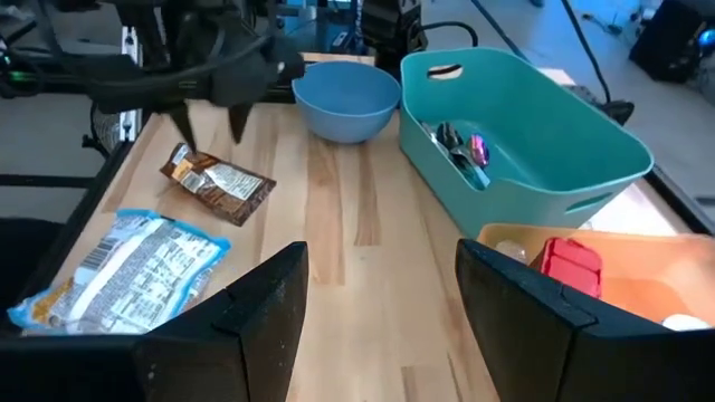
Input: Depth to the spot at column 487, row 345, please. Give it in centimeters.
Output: 8.7 centimeters.
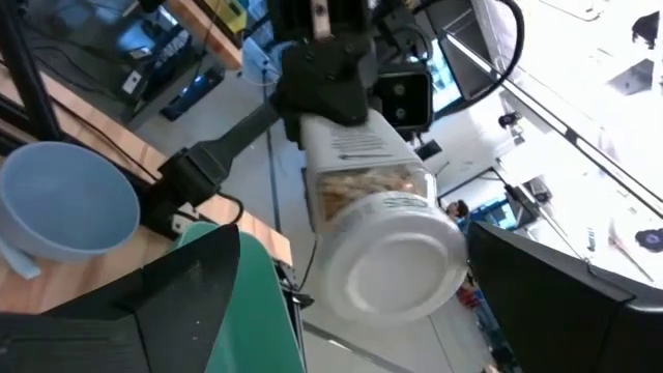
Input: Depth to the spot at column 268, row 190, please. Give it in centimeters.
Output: 299.5 centimeters.
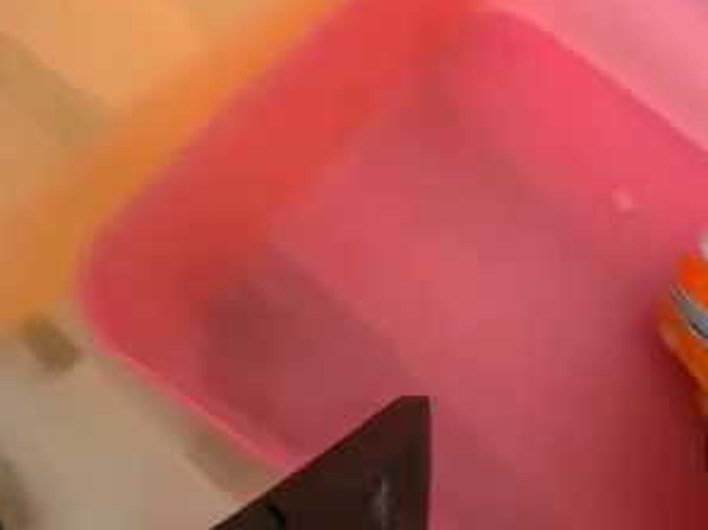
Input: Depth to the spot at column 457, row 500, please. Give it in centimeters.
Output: 21.4 centimeters.
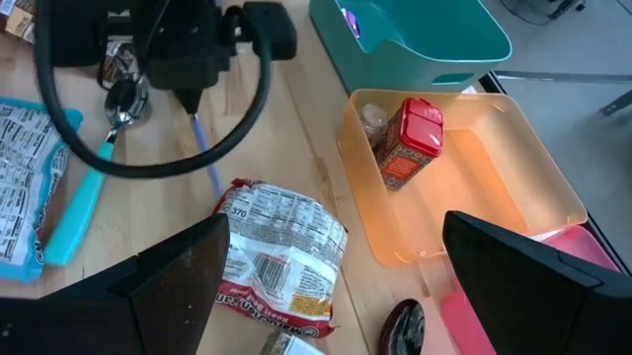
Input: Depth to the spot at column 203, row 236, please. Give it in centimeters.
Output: 8.6 centimeters.
